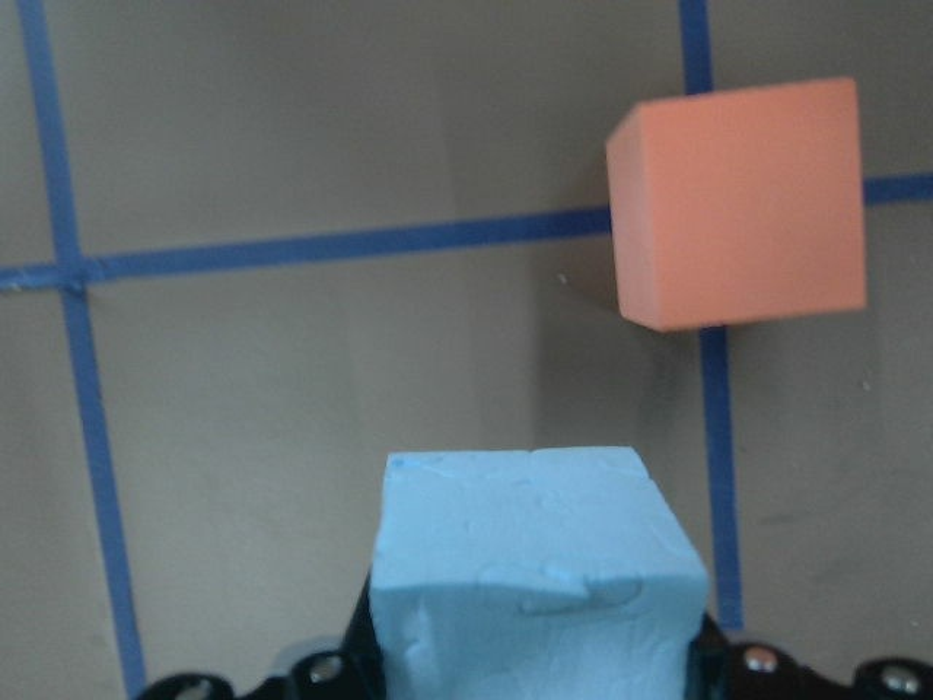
I'm wondering whether the top block is less wide than 120 mm. True or false? Answer: True.
Depth of the top block from the viewer? Answer: 192 mm.
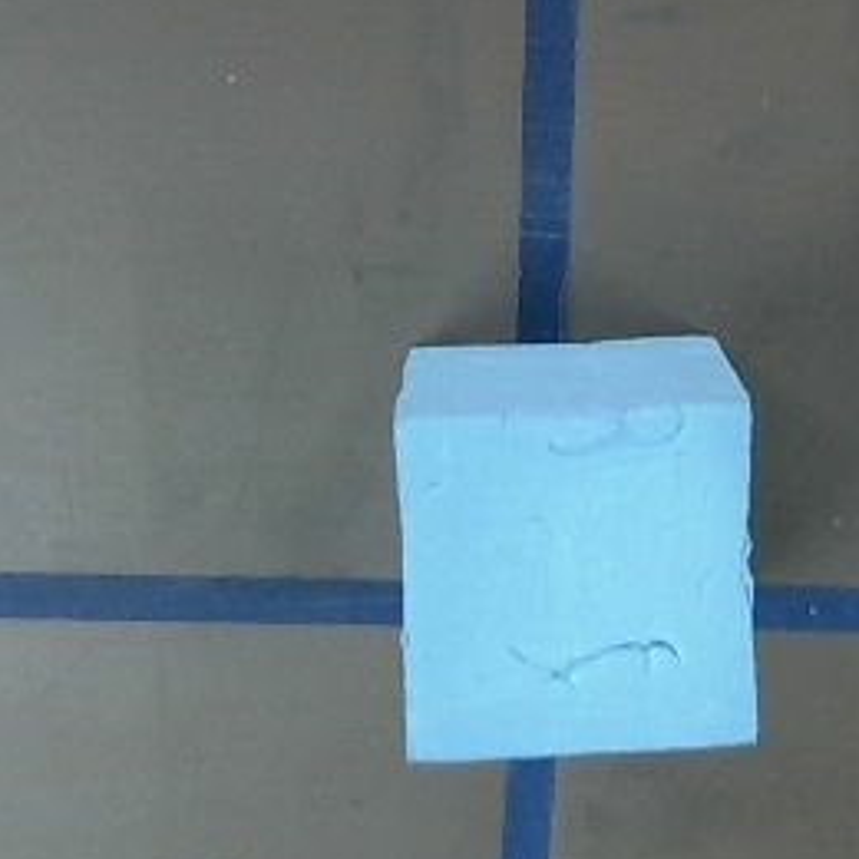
Depth of the top block seen at (x=569, y=474) from the viewer? Answer: 251 mm.
